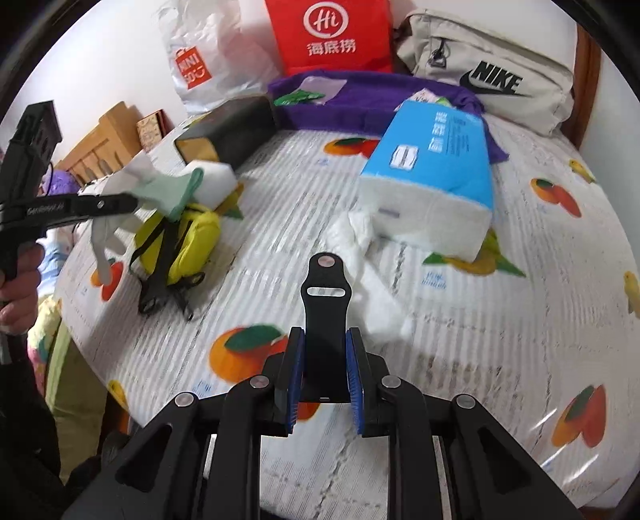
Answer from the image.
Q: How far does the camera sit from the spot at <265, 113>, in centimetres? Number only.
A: 27
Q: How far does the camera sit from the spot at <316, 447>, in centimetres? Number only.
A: 11
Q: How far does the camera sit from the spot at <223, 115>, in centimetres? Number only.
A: 23
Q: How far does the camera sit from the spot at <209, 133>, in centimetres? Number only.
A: 21
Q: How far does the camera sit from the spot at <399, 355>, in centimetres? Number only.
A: 14
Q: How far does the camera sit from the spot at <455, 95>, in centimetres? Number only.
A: 29
